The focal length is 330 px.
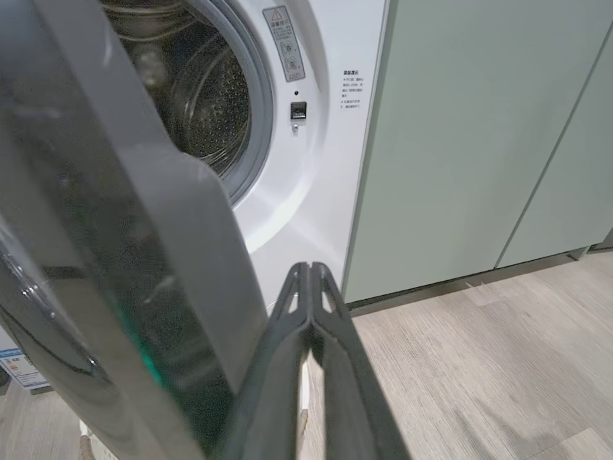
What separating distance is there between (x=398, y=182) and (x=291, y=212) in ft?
0.608

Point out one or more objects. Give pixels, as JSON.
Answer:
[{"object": "door", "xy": [84, 223]}]

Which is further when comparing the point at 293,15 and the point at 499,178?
the point at 499,178

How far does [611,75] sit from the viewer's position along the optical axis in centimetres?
55.8

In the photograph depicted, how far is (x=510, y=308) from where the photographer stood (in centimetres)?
85.2

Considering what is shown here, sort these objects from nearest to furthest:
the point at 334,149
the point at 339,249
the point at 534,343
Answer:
the point at 334,149 < the point at 339,249 < the point at 534,343

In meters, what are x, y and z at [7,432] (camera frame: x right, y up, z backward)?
(-0.537, -0.365, -0.565)

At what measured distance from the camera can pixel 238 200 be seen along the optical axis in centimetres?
48.8

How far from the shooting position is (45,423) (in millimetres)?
583

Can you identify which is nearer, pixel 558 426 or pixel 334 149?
pixel 334 149

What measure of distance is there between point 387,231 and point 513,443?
1.478 feet

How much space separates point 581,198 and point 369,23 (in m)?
0.744

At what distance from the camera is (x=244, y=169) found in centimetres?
45.9

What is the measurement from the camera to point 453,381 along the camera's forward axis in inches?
26.63

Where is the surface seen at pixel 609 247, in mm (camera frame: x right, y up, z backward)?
(1044, -60, -1082)

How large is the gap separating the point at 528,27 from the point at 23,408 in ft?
3.500

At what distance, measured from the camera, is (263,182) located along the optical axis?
0.480 meters

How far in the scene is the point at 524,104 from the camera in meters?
0.528
